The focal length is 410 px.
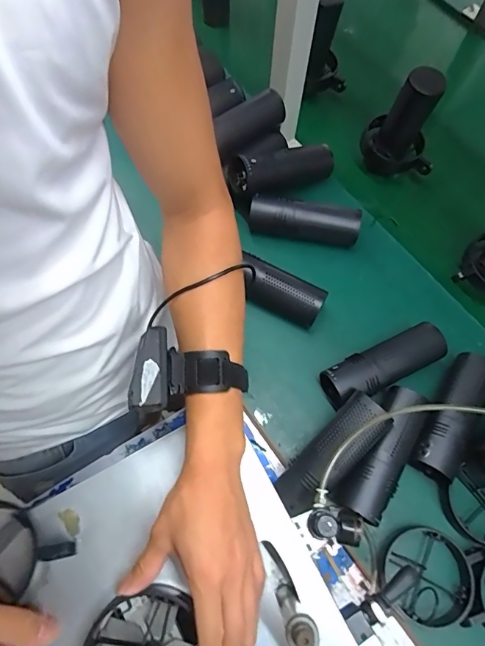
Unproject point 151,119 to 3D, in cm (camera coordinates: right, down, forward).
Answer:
(-6.0, -13.4, 27.2)

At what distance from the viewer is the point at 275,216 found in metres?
0.614

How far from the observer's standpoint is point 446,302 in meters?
0.617

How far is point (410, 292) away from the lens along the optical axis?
63.3 centimetres

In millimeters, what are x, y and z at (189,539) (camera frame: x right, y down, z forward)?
(-39, 161, 308)

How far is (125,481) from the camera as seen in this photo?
38.3 centimetres

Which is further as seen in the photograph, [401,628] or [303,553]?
[401,628]

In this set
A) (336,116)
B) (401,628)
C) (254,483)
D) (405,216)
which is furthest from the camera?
(336,116)

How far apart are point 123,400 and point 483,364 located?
1.474 ft

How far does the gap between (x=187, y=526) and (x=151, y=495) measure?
0.253ft

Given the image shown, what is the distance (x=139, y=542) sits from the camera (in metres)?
0.362

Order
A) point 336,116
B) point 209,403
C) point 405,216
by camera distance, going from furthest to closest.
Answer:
point 336,116 → point 405,216 → point 209,403

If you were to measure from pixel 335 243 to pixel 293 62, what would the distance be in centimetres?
25.8

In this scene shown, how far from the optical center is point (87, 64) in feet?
0.701

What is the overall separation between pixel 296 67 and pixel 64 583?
2.174 ft

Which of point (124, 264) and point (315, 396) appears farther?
point (315, 396)

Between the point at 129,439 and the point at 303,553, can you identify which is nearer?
the point at 303,553

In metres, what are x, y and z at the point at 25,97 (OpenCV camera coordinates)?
(-0.103, -0.108, 0.196)

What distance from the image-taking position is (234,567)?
0.312 meters

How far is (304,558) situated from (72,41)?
1.325 feet

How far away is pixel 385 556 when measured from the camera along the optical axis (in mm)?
476

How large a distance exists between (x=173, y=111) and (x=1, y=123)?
11.8cm

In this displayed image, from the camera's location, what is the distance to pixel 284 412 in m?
0.543
